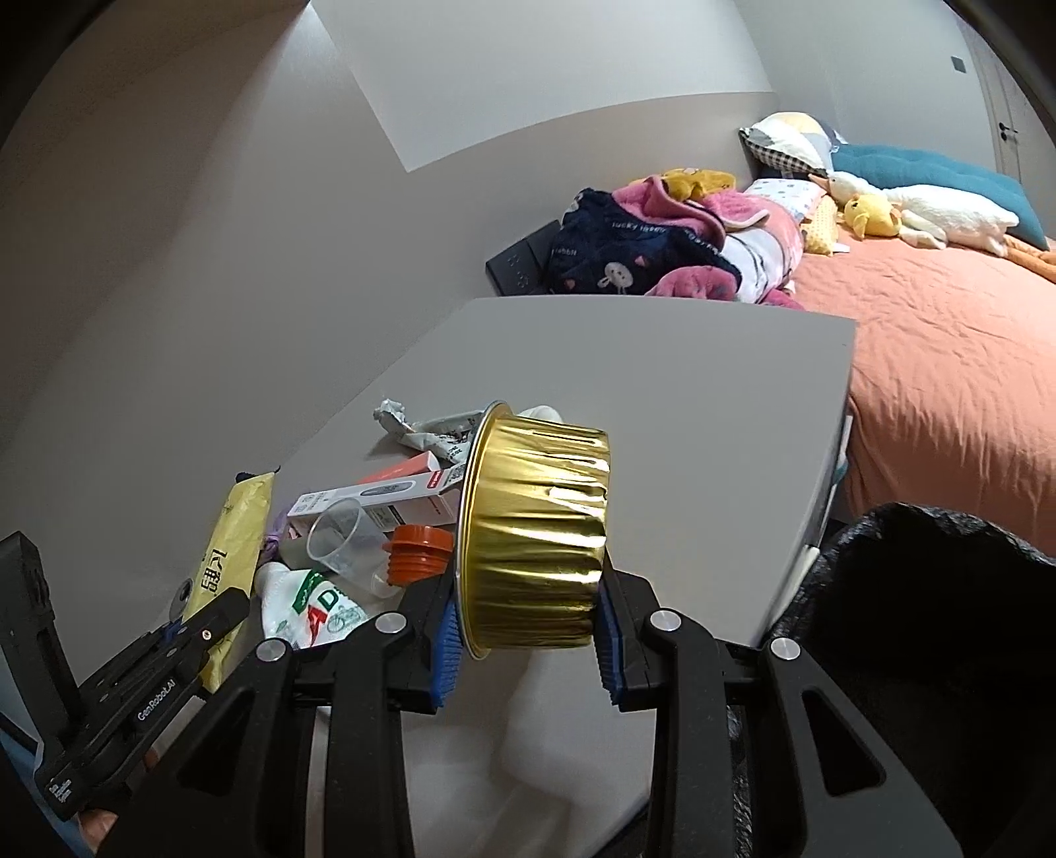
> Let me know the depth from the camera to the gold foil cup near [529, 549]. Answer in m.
I'd say 0.09 m.
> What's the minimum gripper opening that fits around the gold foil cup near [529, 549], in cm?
Somewhere near 4 cm.
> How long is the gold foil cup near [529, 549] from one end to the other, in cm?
6 cm or so.
